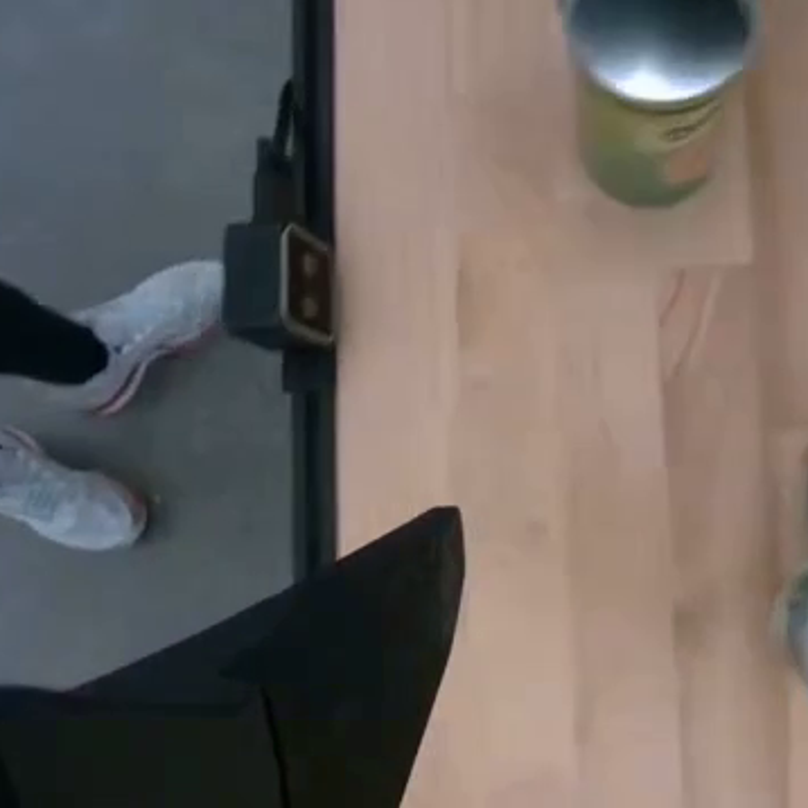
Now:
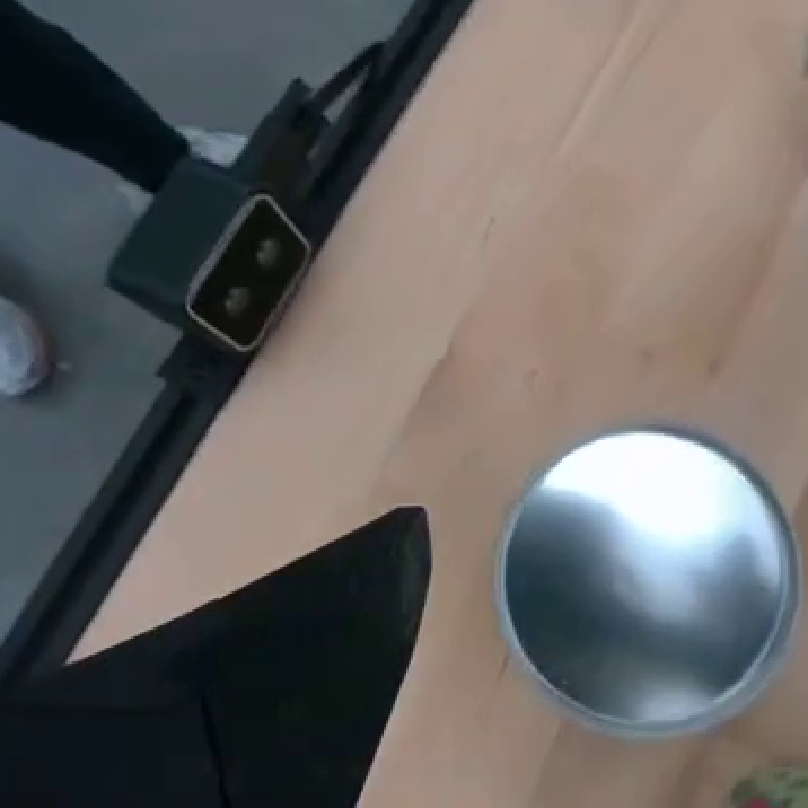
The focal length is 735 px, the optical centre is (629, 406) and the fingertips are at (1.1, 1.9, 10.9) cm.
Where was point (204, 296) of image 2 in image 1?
[292, 308]
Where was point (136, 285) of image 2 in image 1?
[248, 325]
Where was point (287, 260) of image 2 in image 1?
[323, 267]
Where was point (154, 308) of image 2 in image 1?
[261, 339]
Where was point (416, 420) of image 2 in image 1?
[467, 331]
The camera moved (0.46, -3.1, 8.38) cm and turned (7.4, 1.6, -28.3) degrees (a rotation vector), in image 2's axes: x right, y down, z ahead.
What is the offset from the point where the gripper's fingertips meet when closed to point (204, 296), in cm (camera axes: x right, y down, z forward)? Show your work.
Match in image 1: (292, 308)
Lens distortion: small
Corrected for the turn = (292, 308) rotated by (-7.4, -1.6, 28.3) degrees = (339, 248)
Shift in x = 339 - 204 = 135 px
Pixels from centre = 339 - 629 = -290 px
Depth = (focal length × move right - pixels from centre × move ahead) / shift = (735 × 0.46 - (-290) × 8.38) / 135 = (338.1 - (-2430.2)) / 135 = 2768.3 / 135 = 20.5 cm
Right of the camera = (x - centre x) × depth / focal length = (204 - 629) × 20.5 / 735 = -11.9 cm
Down from the camera = (y - centre y) × depth / focal length = (296 - 406) × 20.5 / 735 = -3.1 cm
Offset = (right, down, depth) - fingertips = (-11.9, -3.1, 20.5) - (1.1, 1.9, 10.9) = (-13.0, -5.0, 9.6) cm
If I closed now, would that point be between the fingertips? no
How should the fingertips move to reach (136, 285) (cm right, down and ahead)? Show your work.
Match in image 1: (248, 325)
Lens distortion: small
Corrected for the turn = (248, 325) rotated by (-7.4, -1.6, 28.3) degrees = (292, 242)
Shift in x = 292 - 136 = 156 px
Pixels from centre = 292 - 629 = -337 px
Depth = (focal length × move right - pixels from centre × move ahead) / shift = (735 × 0.46 - (-337) × 8.38) / 156 = (338.1 - (-2824.06)) / 156 = 3162.16 / 156 = 20.3 cm
Right of the camera ≈ -13.8 cm
Down from the camera ≈ -3.4 cm
Offset = (right, down, depth) - fingertips = (-13.8, -3.4, 20.3) - (1.1, 1.9, 10.9) = (-14.9, -5.3, 9.4) cm
If I closed now, would that point be between the fingertips? no
